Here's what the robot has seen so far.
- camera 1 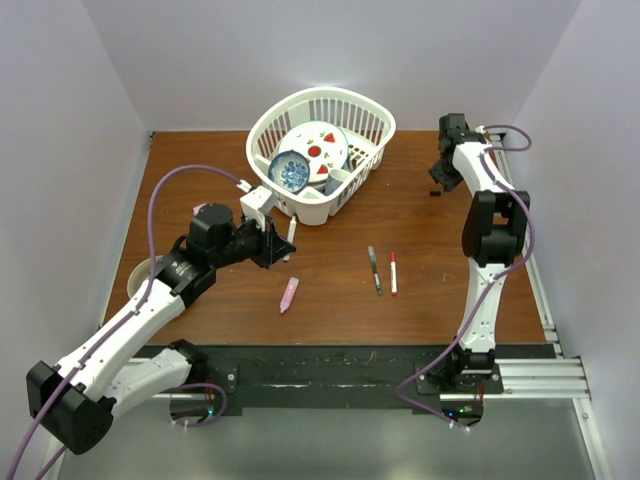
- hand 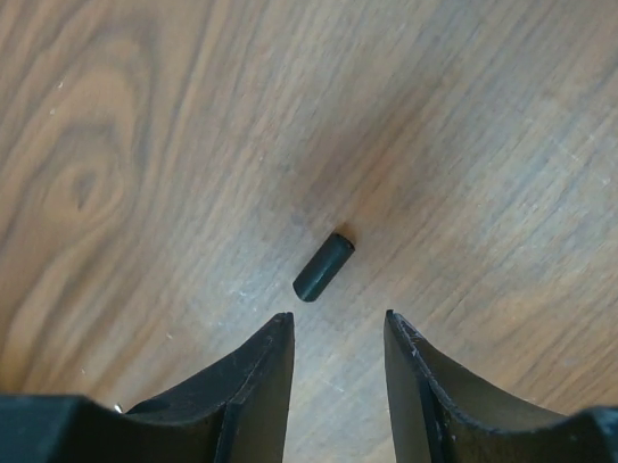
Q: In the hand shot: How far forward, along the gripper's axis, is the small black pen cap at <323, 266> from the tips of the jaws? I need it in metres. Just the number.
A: 0.038
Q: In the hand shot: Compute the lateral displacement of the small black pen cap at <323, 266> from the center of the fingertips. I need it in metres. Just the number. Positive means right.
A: -0.006
